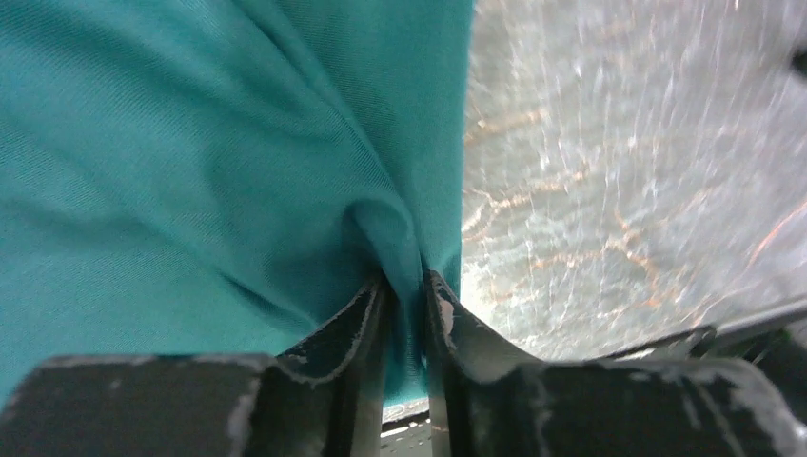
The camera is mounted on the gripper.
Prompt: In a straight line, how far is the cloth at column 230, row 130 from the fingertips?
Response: 8 centimeters

